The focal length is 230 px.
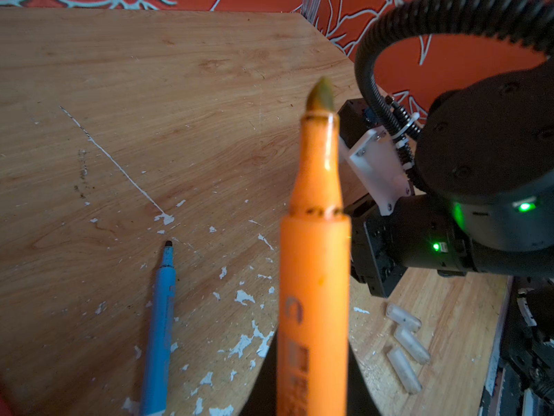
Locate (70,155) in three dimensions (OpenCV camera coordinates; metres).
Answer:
(-0.204, -0.049, 0.259)

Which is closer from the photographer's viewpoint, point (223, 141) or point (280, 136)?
point (223, 141)

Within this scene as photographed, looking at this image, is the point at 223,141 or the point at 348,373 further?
the point at 223,141

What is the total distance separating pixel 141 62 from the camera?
0.355 metres

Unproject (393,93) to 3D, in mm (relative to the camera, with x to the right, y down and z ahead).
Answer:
(322, -293, 596)

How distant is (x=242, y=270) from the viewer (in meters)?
0.242

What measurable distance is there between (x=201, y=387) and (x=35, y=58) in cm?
39.2

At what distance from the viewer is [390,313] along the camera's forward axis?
25.0cm

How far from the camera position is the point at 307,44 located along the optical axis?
539 mm

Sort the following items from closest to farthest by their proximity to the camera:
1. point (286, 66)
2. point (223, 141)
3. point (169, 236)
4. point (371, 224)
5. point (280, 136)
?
point (371, 224) < point (169, 236) < point (223, 141) < point (280, 136) < point (286, 66)

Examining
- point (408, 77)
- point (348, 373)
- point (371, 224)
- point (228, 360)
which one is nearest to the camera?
point (348, 373)

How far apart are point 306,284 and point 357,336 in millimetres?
228

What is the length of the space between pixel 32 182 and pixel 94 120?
87mm

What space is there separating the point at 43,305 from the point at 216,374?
0.445 ft

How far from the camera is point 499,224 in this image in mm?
84

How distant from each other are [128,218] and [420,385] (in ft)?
1.051

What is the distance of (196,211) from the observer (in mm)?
262

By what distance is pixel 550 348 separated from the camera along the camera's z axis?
0.275 metres

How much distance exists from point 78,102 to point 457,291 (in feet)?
1.705

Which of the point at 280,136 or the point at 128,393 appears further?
the point at 280,136

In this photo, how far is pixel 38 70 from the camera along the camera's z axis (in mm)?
302

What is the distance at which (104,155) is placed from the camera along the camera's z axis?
0.269 m

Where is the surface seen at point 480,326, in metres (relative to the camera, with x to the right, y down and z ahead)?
(0.260, 0.142, 0.273)
